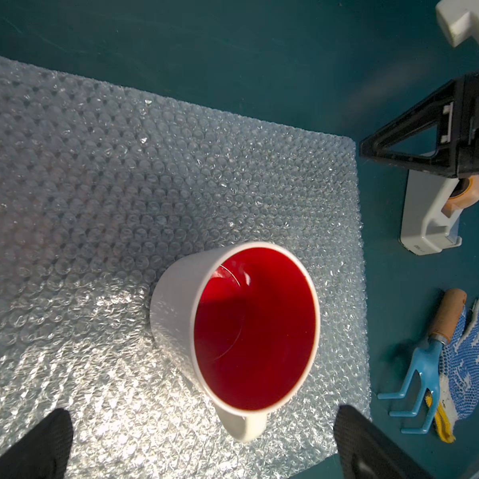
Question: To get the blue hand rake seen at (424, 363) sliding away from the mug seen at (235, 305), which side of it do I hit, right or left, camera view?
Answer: left

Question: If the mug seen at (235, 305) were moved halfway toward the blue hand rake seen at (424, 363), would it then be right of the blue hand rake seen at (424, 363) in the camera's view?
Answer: no

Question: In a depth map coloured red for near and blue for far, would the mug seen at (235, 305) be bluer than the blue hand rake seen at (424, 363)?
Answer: no

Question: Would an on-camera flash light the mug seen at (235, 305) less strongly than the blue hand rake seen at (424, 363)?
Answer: no

